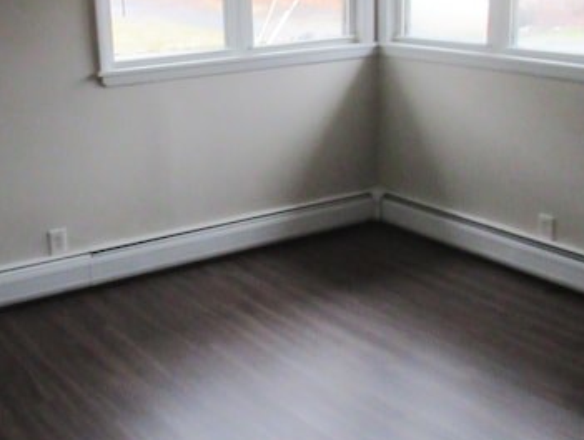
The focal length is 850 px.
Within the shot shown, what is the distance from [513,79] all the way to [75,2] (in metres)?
2.14

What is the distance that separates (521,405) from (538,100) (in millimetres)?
1605

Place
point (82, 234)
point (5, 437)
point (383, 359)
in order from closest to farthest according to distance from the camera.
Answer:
point (5, 437) → point (383, 359) → point (82, 234)

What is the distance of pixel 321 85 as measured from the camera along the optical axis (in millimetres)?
4784

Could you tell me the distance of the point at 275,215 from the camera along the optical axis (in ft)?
15.6

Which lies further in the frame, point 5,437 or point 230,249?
point 230,249

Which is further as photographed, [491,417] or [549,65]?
[549,65]

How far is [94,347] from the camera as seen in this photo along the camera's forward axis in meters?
3.59

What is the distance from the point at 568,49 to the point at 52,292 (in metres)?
2.69

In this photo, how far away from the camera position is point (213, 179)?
177 inches

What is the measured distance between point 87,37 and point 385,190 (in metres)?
2.07

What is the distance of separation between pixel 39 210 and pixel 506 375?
220cm

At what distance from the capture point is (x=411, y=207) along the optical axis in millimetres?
4951

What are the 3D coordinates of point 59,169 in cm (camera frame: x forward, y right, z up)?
(399, -111, 24)

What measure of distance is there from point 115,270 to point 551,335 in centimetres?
206

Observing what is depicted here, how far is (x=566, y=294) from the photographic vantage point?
4.09 metres

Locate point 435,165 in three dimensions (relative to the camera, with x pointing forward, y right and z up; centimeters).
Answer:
(479, 79, 30)

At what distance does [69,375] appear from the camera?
11.0ft

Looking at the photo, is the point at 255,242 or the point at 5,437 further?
the point at 255,242

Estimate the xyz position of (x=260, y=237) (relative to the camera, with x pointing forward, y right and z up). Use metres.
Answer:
(4.71, -0.18, -0.10)

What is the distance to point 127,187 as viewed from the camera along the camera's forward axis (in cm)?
422

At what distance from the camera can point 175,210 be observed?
4405 mm

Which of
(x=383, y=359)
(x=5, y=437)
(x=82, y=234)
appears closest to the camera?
(x=5, y=437)
